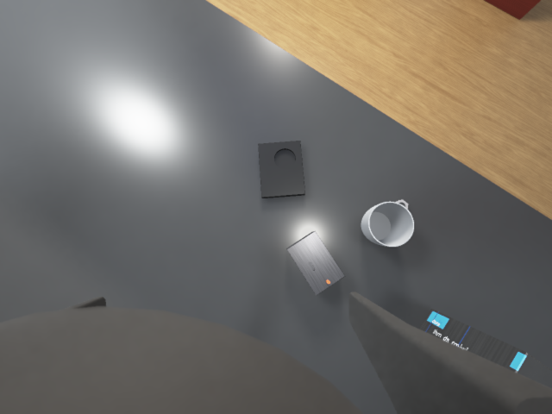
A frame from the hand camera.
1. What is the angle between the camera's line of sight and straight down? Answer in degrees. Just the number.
8
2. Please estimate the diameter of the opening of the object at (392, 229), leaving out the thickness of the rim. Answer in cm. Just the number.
5.9
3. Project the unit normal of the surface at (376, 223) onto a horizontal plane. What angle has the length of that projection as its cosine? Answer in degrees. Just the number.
90
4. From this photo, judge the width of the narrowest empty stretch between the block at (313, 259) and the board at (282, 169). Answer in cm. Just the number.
6.0
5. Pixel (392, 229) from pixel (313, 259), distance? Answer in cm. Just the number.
13.7
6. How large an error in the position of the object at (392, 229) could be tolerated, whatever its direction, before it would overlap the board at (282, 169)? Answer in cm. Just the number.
9.4
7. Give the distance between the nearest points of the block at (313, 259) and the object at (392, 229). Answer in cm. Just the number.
5.9
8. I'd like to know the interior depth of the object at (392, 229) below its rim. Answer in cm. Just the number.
5.0
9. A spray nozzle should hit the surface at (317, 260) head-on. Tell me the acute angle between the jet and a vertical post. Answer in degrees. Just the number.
1
